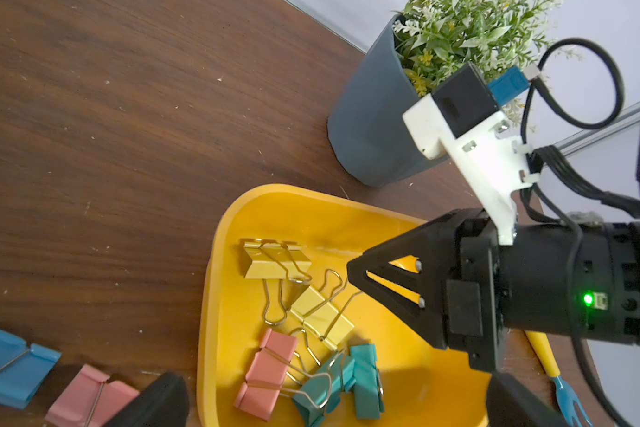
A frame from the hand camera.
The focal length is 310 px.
Suppose a tracker confused the two and placed the pink clip @ (x=256, y=399) at the blue clip @ (x=367, y=378)'s location. In the image, is its error toward the right or left?
A. left
B. right
Answer:
B
Printed on a clear overhead transparency and flipped over, which side of the pink clip @ (x=256, y=399) would the blue clip @ (x=367, y=378) show up on, left or right?
A. left
B. right
Answer:
A
